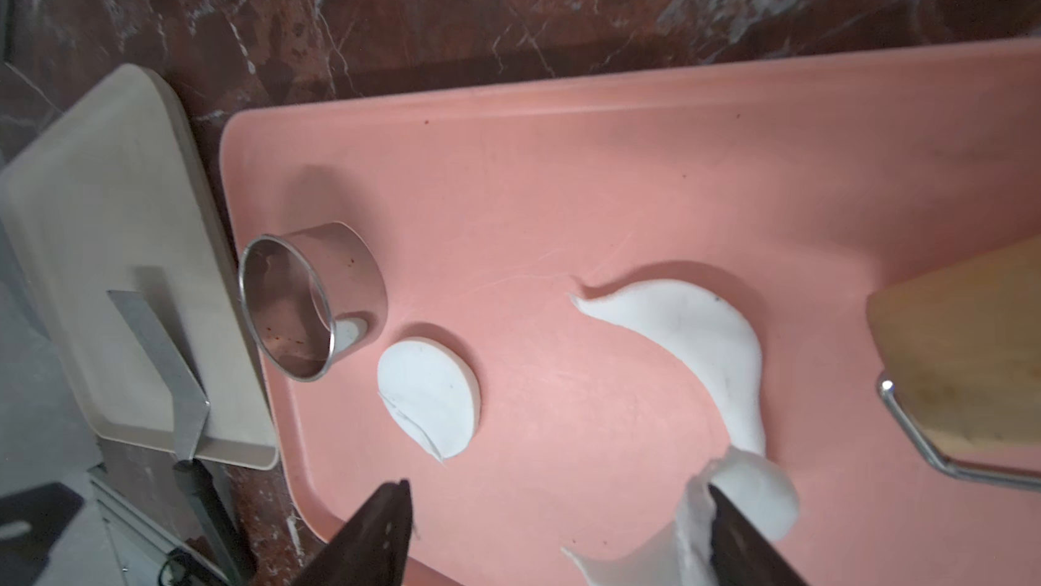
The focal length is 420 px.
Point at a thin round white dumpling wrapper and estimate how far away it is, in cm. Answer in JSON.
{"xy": [428, 386], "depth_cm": 21.6}
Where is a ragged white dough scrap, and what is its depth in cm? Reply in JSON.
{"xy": [671, 311], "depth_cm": 15.3}
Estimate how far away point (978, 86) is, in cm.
10.7
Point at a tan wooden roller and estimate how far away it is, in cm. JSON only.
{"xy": [1014, 340], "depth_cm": 8.7}
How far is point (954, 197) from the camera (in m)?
0.115
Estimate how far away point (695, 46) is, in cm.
13.6
